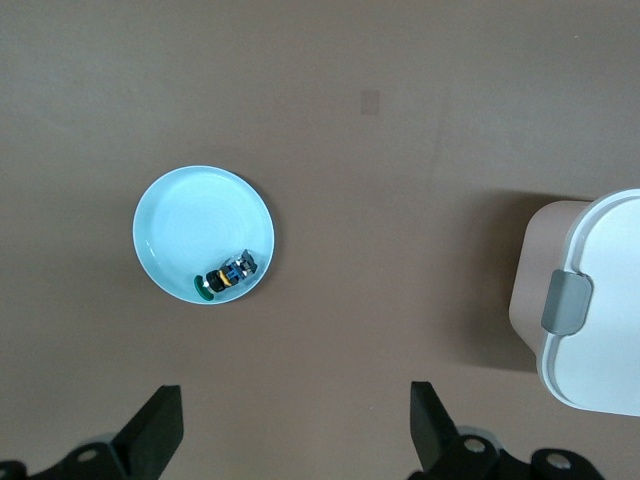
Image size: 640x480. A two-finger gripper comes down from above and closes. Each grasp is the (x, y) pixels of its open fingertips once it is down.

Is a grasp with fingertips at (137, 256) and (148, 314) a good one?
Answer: No

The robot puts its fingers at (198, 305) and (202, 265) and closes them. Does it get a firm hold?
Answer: Yes

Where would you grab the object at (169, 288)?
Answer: [[219, 256], [247, 298]]

